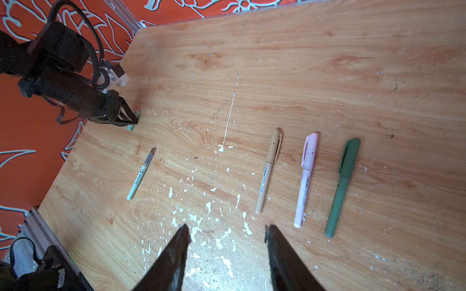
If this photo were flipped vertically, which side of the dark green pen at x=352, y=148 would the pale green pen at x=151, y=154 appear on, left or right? Left.
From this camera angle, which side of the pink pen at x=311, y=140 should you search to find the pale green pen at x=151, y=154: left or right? Left.
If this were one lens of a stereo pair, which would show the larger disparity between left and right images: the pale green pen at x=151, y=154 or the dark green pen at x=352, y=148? The dark green pen.
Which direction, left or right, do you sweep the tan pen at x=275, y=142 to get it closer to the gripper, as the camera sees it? Left.
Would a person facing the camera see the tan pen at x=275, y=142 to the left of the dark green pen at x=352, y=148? No.
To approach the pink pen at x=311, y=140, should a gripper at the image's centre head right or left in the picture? Right.
